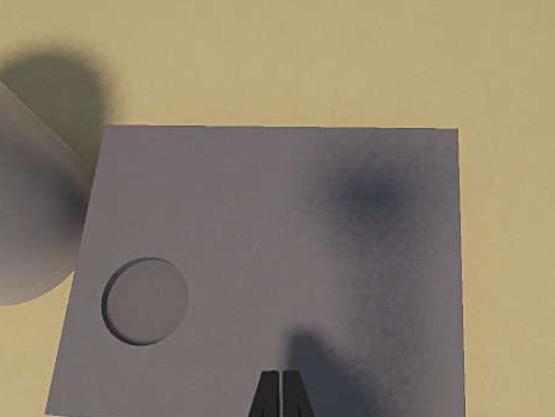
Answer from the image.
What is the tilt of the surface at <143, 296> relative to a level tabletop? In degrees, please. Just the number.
0
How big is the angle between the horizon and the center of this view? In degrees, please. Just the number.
67
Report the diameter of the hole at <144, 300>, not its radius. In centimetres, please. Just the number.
4
